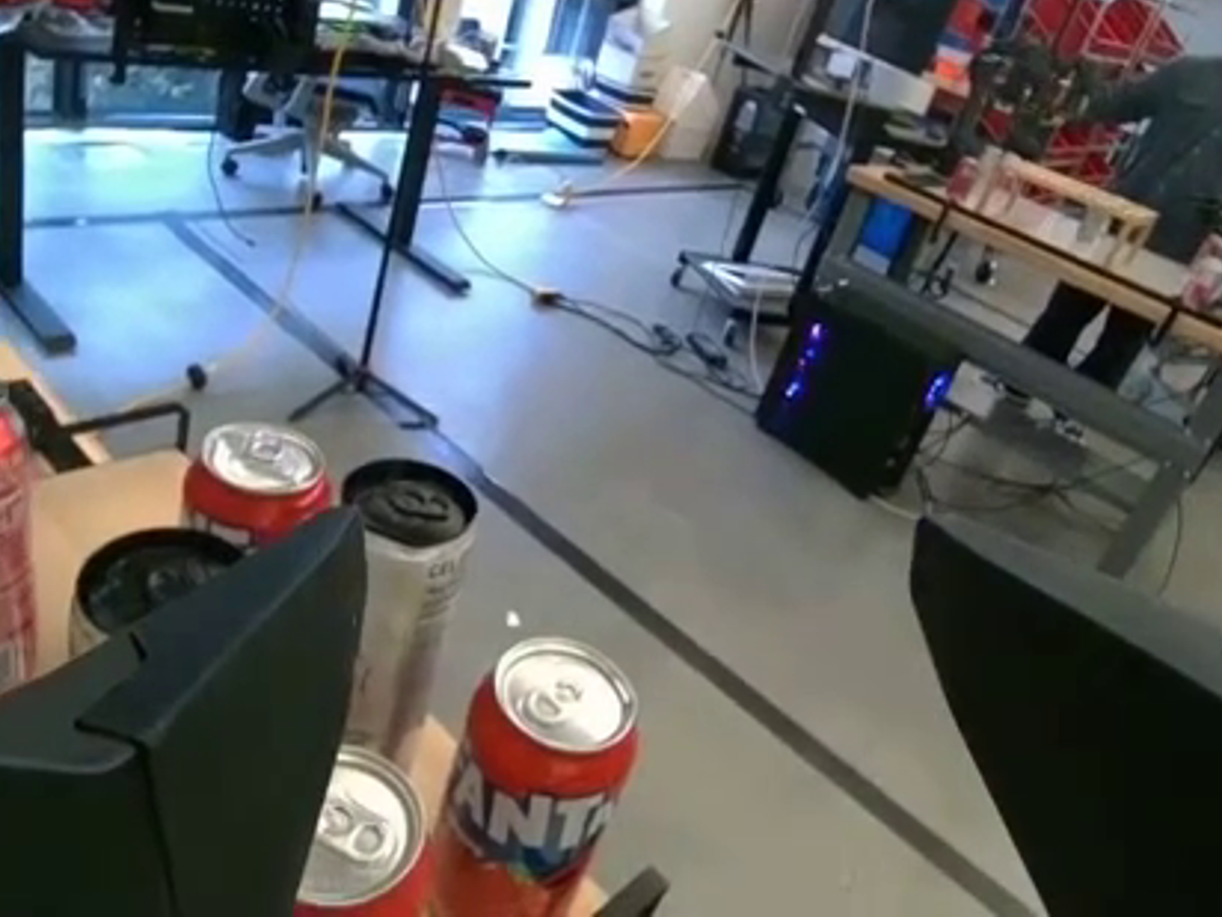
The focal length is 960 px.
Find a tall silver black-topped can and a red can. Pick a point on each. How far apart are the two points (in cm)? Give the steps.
Tall silver black-topped can: at (413, 500), depth ≈ 38.0 cm
Red can: at (550, 737), depth ≈ 33.6 cm
Offset in the image plane ≈ 9.5 cm
Depth offset = 38.0 - 33.6 = 4.4 cm
Distance = √(offset in the image plane² + depth offset²) = √(9.5² + 4.4²) = 10.5 cm
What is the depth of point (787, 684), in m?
2.127
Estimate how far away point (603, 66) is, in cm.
600.6
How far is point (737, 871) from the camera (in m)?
1.661
